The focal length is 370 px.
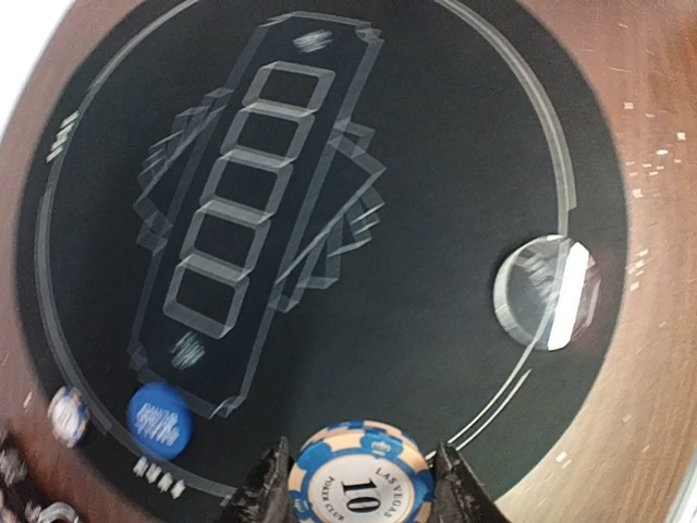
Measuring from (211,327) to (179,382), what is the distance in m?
0.044

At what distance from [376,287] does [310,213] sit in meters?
0.056

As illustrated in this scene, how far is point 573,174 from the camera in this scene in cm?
19.4

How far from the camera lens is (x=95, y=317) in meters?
0.213

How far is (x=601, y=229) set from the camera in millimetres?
189

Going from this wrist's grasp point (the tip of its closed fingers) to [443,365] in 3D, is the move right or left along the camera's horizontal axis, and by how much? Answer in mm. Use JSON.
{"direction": "right", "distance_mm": 45}

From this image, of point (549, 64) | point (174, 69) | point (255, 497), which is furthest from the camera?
point (174, 69)

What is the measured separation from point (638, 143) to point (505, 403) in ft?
0.649

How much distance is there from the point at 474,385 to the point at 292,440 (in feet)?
0.353

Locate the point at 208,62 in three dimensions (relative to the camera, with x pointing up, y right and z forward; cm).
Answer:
(15.3, -11.0, 22.4)

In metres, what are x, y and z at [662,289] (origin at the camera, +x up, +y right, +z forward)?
(-0.011, 0.199, 0.183)

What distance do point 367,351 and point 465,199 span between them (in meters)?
0.100

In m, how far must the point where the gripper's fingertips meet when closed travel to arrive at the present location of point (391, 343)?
0.104

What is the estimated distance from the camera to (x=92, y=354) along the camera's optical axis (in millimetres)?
211

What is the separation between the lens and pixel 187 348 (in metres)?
0.204

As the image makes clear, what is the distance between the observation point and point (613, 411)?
179mm

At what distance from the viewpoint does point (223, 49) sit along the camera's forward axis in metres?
0.224

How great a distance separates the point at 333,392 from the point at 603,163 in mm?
218

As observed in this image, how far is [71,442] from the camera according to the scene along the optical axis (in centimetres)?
20.0

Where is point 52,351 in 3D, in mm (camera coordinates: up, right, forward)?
(-62, -240, 215)

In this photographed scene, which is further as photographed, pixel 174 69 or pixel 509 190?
pixel 174 69

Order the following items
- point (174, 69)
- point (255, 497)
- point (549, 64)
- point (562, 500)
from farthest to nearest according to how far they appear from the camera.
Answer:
point (174, 69) → point (549, 64) → point (562, 500) → point (255, 497)

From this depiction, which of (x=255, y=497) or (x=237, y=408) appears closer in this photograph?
(x=255, y=497)

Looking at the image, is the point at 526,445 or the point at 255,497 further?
the point at 526,445

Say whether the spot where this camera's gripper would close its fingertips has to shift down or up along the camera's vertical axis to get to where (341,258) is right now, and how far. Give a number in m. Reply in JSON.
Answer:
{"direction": "up", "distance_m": 0.060}

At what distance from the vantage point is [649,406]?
0.177m

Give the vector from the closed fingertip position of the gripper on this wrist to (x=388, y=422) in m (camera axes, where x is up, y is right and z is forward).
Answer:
(-0.029, 0.015, 0.097)
